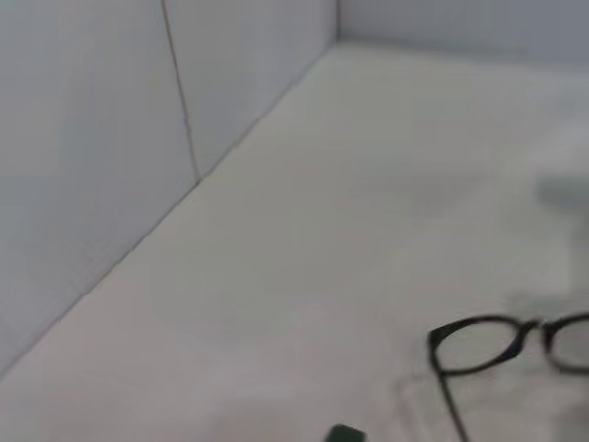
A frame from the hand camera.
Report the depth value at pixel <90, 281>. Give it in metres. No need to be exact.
0.43 metres
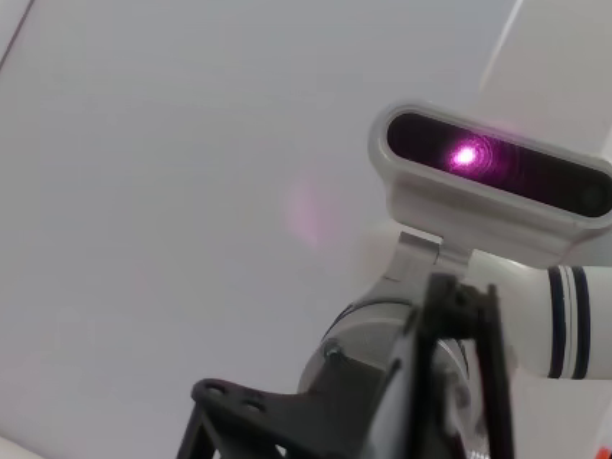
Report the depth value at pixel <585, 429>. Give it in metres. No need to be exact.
1.72 metres
